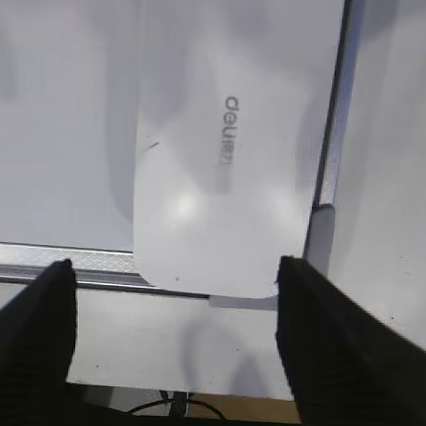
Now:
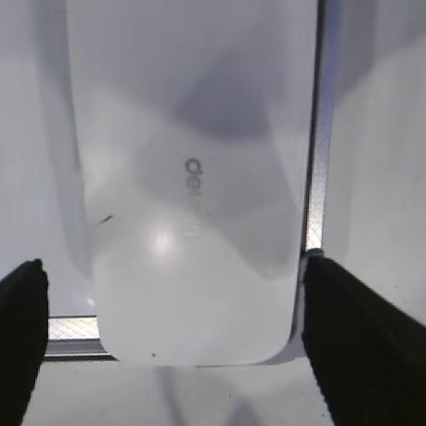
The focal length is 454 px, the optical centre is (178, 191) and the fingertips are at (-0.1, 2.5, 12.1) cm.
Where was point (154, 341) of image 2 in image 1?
[182, 268]
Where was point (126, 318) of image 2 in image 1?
[160, 243]
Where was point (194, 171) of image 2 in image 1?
[232, 107]
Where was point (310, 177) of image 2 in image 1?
[329, 132]
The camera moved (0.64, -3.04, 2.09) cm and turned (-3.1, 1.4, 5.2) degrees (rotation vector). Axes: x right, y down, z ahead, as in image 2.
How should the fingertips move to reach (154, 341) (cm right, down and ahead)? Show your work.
Match in image 1: (182, 268)
Lens distortion: small
Without the rotation = (182, 268) rotated by (3.1, -1.4, -5.2) degrees = (177, 243)
Shift in y = 243 − 341 = -98 px
Pixels from centre = 243 − 191 = 52 px
Depth = (focal length × move down − pixels from centre × move ahead) ÷ shift = (454 × (-3.04) − 52 × 2.09) ÷ (-98) = (-1380.16 − 108.68) ÷ (-98) = -1488.84 ÷ (-98) = 15.2 cm
Right of the camera = (x − centre x) × depth ÷ focal length = (154 − 178) × 15.2 ÷ 454 = -0.8 cm
Down from the camera = (y − centre y) × depth ÷ focal length = (341 − 191) × 15.2 ÷ 454 = 5.0 cm
Offset = (right, down, depth) − fingertips = (-0.8, 5.0, 15.2) − (-0.1, 2.5, 12.1) = (-0.7, 2.5, 3.1) cm
Would the fingertips close on that exact spot? no
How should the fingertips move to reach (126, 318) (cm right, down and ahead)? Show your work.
Match in image 1: (160, 243)
Lens distortion: small
Without the rotation = (160, 243) rotated by (3.1, -1.4, -5.2) degrees = (153, 220)
Shift in y = 220 − 318 = -98 px
Pixels from centre = 220 − 191 = 29 px
Depth = (focal length × move down − pixels from centre × move ahead) ÷ shift = (454 × (-3.04) − 29 × 2.09) ÷ (-98) = (-1380.16 − 60.61) ÷ (-98) = -1440.77 ÷ (-98) = 14.7 cm
Right of the camera = (x − centre x) × depth ÷ focal length = (126 − 178) × 14.7 ÷ 454 = -1.7 cm
Down from the camera = (y − centre y) × depth ÷ focal length = (318 − 191) × 14.7 ÷ 454 = 4.1 cm
Offset = (right, down, depth) − fingertips = (-1.7, 4.1, 14.7) − (-0.1, 2.5, 12.1) = (-1.6, 1.6, 2.6) cm
Would the fingertips close on that exact spot? no
